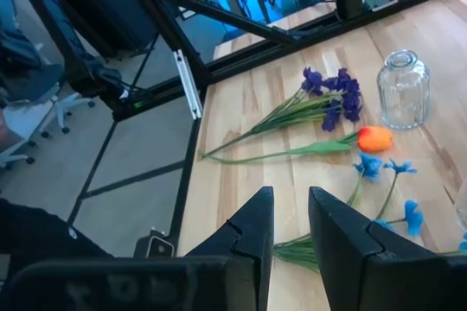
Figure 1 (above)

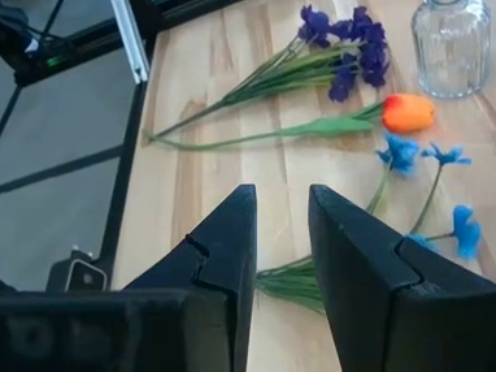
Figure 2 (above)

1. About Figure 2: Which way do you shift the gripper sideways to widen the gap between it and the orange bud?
Left
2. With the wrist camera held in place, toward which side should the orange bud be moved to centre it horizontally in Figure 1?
Left
